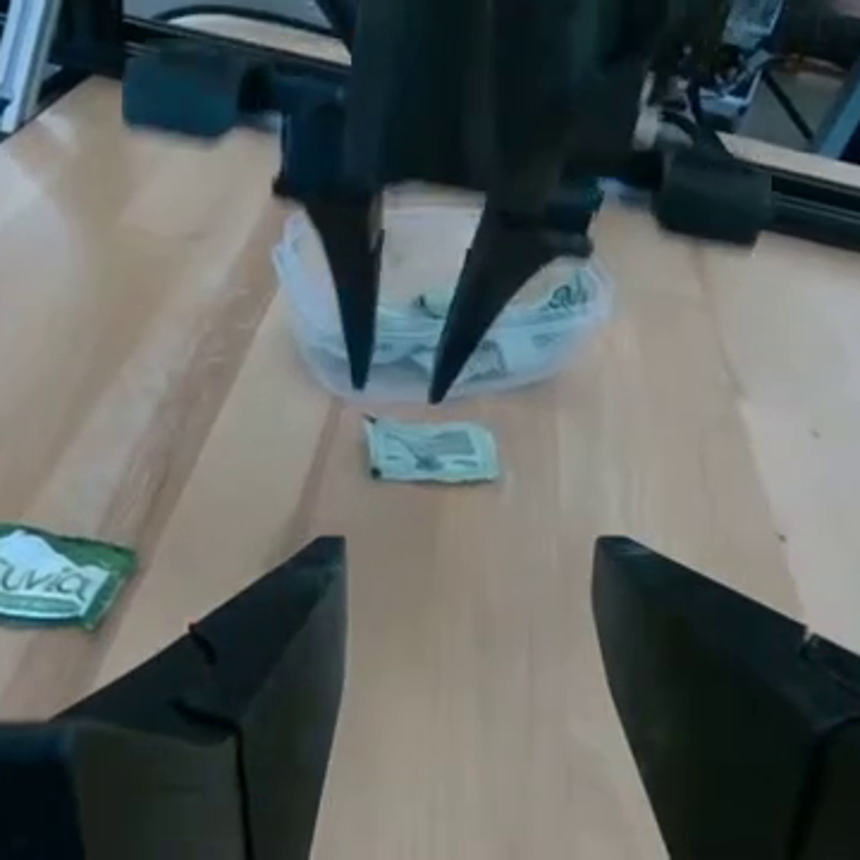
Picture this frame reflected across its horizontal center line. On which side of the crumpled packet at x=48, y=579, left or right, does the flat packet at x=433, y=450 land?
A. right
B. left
A. right
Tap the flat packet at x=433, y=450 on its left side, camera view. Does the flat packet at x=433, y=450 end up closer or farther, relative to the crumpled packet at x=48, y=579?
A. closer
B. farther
B. farther
